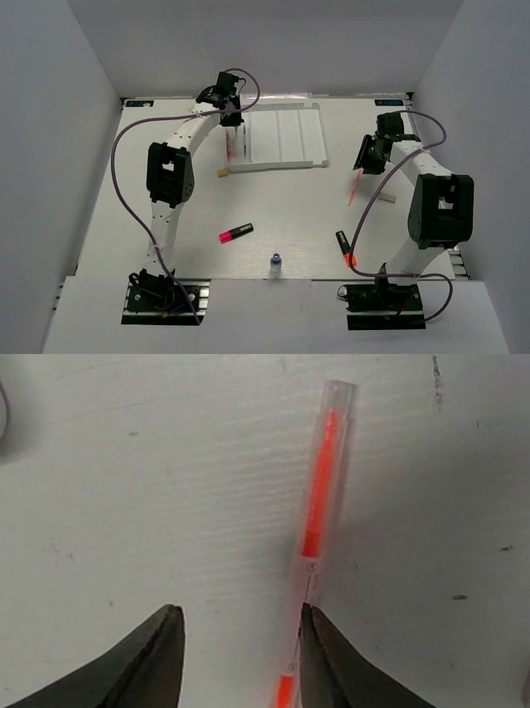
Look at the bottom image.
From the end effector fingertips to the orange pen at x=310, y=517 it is 2.2 in.
